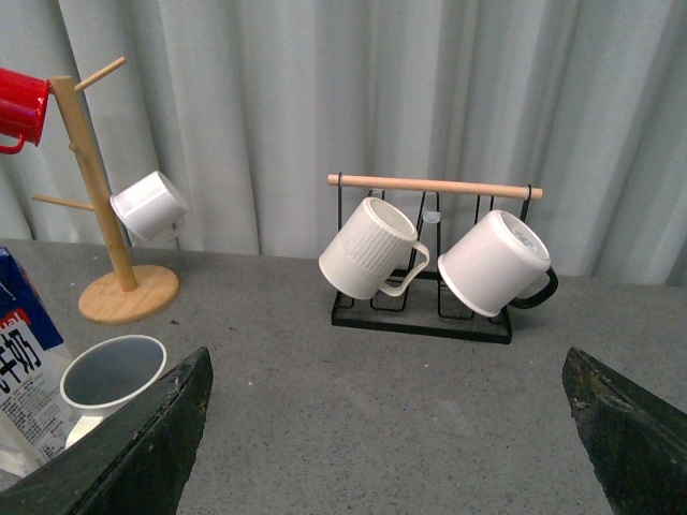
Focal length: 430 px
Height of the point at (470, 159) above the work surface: 16 centimeters
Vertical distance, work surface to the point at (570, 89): 26 centimeters
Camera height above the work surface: 35 centimeters
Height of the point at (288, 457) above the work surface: 0 centimeters
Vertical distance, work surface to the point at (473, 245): 13 centimeters
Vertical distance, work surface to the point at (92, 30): 33 centimeters
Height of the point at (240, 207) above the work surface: 9 centimeters
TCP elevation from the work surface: 28 centimeters
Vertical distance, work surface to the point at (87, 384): 7 centimeters
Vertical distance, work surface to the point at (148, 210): 14 centimeters
